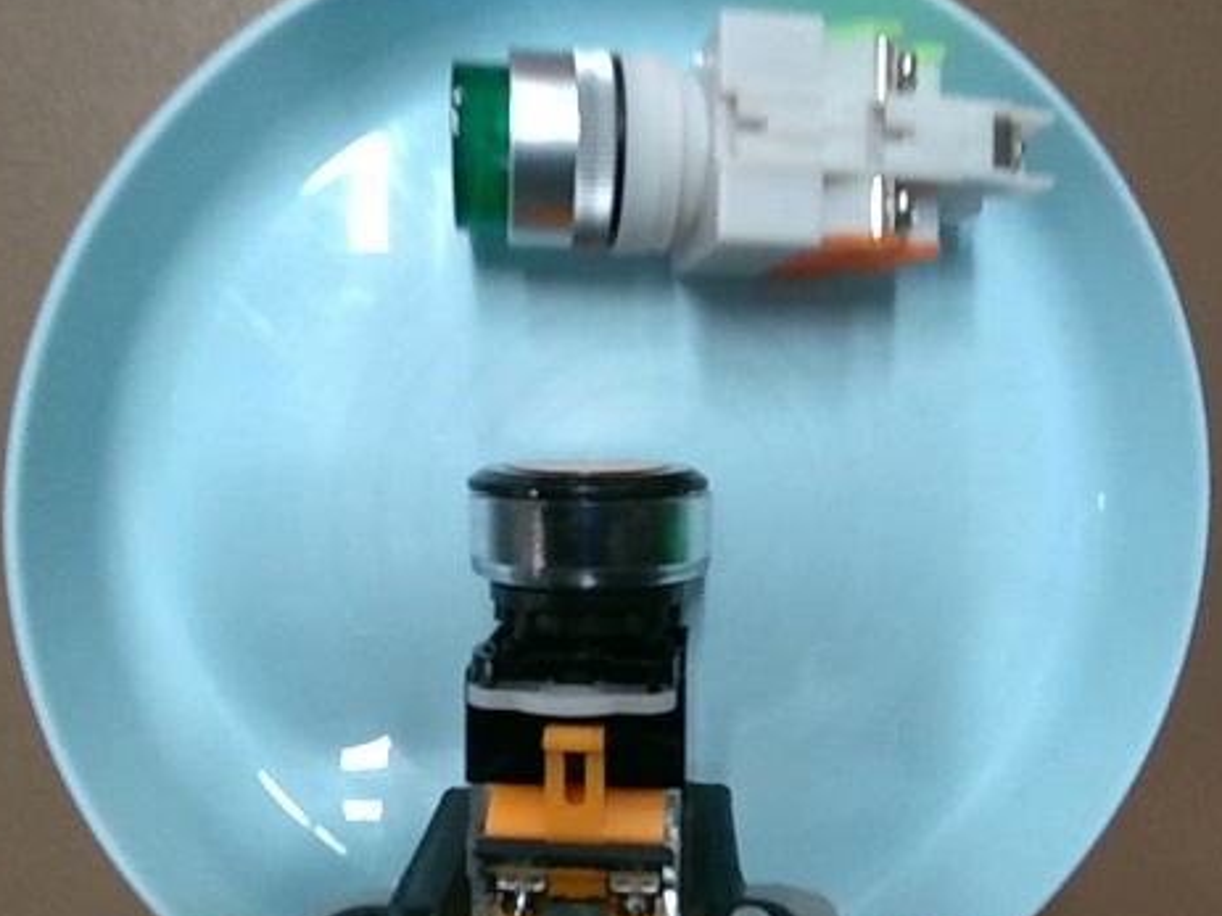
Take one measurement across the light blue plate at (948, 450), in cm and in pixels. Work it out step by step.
True size: about 18.1 cm
Edge pixels: (11, 443), (1201, 412)
Apparent size = sqrt((1201 - 11)^2 + (443 - 412)^2) = 1190 px
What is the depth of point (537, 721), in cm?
13.8
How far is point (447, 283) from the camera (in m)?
0.162
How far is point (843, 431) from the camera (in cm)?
17.4
